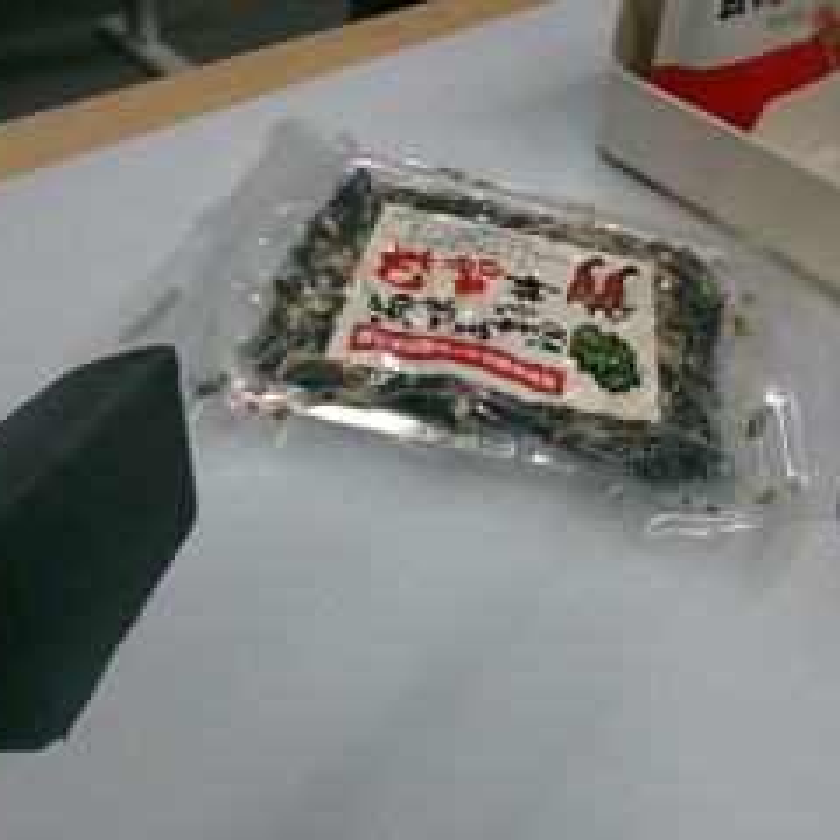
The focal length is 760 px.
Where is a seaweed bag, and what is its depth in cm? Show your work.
Pixel: (411, 302)
Opposite edges: (185, 247), (800, 424)
Apparent size = sqrt((800 - 185)^2 + (424 - 247)^2) = 640 px
Physical size ≈ 24.8 cm
Distance from the camera = focal length * physical size / apparent size = 760 * 24.8 / 640 = 29.4 cm
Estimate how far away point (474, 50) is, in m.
0.48
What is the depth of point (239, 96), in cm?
40.9
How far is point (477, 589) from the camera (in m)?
0.23
